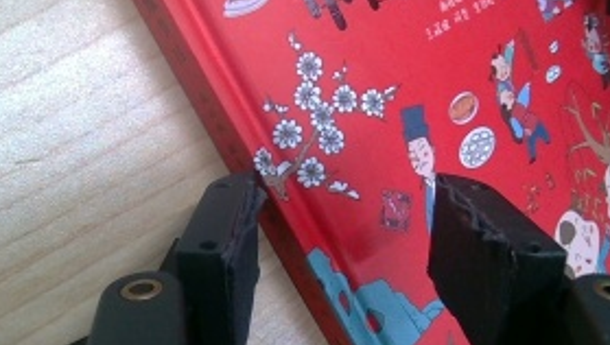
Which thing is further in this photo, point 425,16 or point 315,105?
point 425,16

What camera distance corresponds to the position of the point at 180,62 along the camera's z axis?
0.310 feet

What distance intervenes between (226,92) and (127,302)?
4.6 centimetres

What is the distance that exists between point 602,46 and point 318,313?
0.599 feet

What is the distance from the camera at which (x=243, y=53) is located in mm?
96

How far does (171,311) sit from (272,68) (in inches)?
2.23

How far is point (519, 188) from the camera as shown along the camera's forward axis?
0.16 metres

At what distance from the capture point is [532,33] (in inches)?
6.87

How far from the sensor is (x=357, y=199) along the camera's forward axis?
0.354ft

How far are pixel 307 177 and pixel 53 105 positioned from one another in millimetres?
52

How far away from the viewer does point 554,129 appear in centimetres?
17.6

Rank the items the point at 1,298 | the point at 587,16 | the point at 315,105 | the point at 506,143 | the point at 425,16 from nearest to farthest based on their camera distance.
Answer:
the point at 1,298, the point at 315,105, the point at 425,16, the point at 506,143, the point at 587,16

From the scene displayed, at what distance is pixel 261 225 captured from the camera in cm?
10.1

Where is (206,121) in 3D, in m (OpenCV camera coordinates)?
(-0.020, -0.010, 0.098)

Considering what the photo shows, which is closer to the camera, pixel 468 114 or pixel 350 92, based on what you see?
pixel 350 92

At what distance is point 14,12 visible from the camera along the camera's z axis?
9.0cm

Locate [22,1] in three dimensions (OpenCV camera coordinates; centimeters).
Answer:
(-5.4, -3.3, 9.1)

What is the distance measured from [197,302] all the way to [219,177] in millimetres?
35

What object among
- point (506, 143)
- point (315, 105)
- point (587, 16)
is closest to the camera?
point (315, 105)

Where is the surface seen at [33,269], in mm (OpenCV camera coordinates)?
(-49, 17, 83)

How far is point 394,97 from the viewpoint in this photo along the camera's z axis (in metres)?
0.12

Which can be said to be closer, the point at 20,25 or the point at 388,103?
the point at 20,25

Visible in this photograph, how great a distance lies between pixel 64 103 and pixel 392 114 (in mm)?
73
